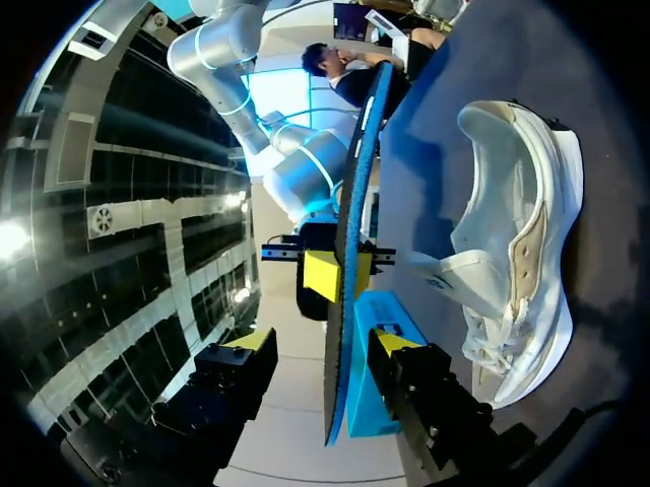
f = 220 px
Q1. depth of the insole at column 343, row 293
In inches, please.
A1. Its depth is about 3.8 inches.

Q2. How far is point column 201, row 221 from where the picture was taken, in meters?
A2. Its depth is about 4.462 meters.

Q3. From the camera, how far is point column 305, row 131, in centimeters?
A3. Roughly 42.9 centimeters from the viewpoint.

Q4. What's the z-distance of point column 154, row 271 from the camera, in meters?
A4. 3.138 meters or so.

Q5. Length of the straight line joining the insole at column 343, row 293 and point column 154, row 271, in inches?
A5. Close to 174.6 inches.

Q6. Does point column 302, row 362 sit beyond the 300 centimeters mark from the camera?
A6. No.

